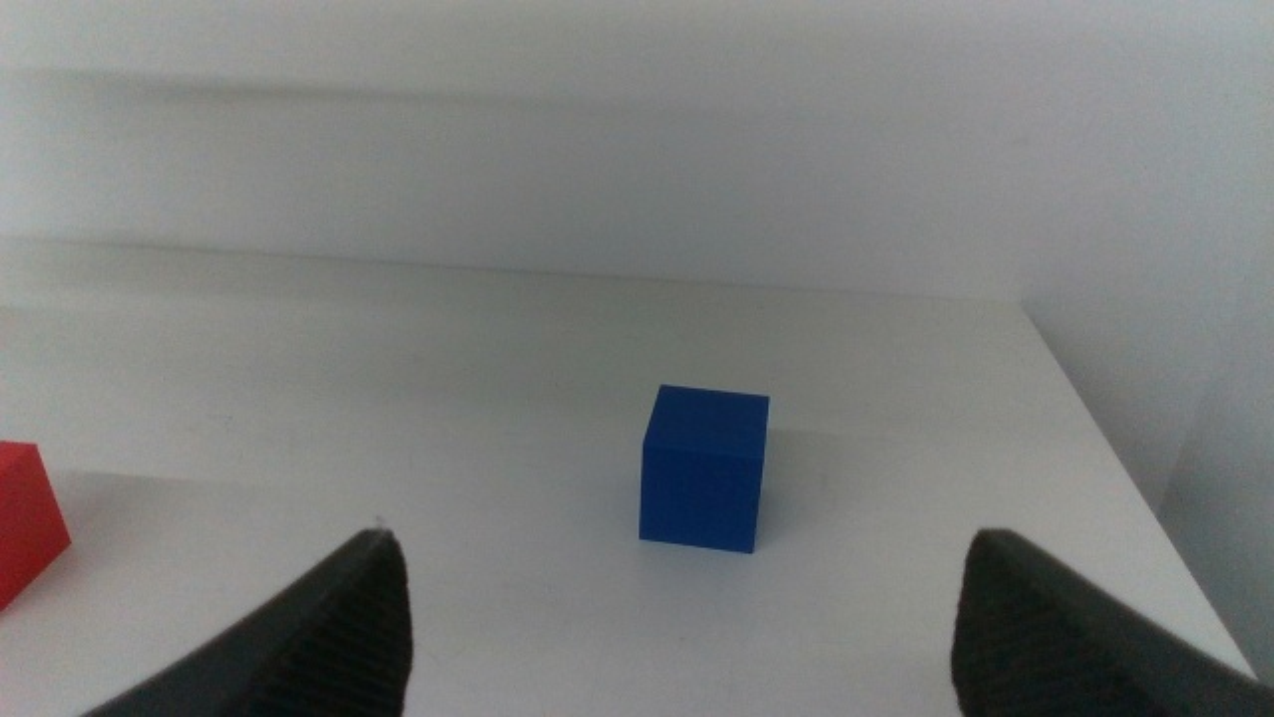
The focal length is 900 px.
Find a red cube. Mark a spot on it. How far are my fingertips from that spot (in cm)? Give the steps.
Where the fingertips would meet: pixel (679, 606), depth: about 11.9 cm
Red cube: pixel (32, 528), depth: about 35.3 cm
Ahead = object depth - fingertip depth = 35.3 - 11.9 = 23.4 cm
Right of the fingertips: about -23.9 cm
Down from the fingertips: about 3.3 cm
Total distance = sqrt(ahead^2 + right^2 + down^2) = sqrt(23.4^2 + (-23.9)^2 + 3.3^2) = 33.6 cm
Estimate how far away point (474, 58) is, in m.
0.581
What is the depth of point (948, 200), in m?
0.593
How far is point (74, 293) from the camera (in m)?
0.595
